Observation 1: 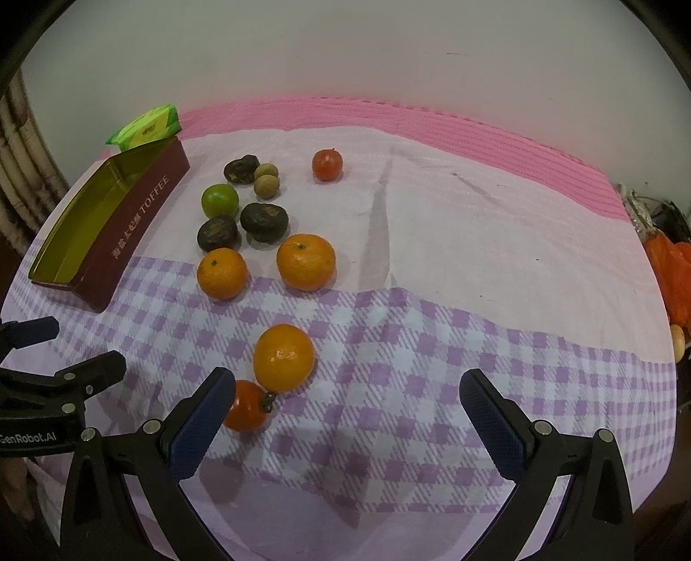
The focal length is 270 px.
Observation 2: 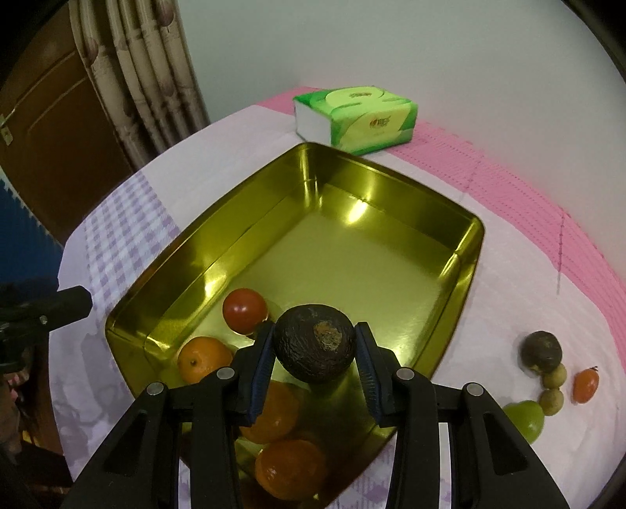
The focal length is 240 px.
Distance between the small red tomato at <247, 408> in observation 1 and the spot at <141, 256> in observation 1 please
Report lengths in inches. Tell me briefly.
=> 7.9 inches or so.
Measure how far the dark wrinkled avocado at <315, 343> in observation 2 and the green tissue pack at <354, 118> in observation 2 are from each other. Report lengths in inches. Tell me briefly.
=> Estimated: 9.0 inches.
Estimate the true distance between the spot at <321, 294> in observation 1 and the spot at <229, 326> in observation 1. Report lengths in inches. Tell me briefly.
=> Looks like 2.8 inches.
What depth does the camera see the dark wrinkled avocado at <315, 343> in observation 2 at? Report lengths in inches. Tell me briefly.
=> Close to 3.9 inches.
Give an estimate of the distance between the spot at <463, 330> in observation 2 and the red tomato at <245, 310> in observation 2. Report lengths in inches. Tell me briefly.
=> About 6.2 inches, straight-line.
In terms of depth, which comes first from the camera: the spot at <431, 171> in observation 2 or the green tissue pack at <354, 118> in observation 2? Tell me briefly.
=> The nearer one is the green tissue pack at <354, 118> in observation 2.
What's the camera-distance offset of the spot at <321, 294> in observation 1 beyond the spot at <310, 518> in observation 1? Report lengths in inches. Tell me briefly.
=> Around 3.0 inches, I think.
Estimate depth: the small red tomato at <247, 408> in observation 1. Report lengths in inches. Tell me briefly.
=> 5.1 inches.
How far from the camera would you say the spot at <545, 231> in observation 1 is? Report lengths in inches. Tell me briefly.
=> Around 9.2 inches.
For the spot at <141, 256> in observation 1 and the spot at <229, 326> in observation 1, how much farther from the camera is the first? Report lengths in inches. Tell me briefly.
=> Looks like 1.3 inches.
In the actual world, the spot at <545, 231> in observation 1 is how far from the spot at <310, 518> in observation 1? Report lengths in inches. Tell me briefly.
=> My estimate is 13.5 inches.
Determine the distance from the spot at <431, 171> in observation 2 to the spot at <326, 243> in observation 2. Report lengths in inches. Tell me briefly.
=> Roughly 6.8 inches in a straight line.
